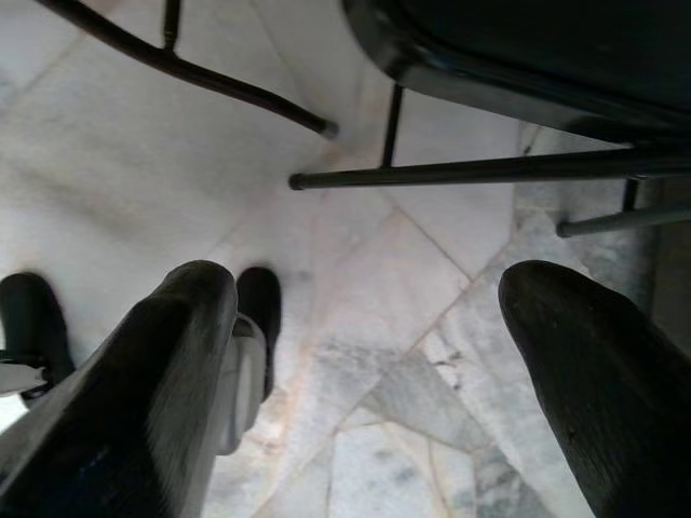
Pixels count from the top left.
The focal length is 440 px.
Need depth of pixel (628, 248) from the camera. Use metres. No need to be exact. 0.68 m
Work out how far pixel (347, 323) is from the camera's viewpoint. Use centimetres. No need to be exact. 64 cm
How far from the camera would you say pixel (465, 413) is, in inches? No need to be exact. 26 in
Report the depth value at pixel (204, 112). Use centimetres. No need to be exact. 60 cm
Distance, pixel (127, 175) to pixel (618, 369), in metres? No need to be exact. 0.64 m
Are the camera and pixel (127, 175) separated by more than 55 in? nope
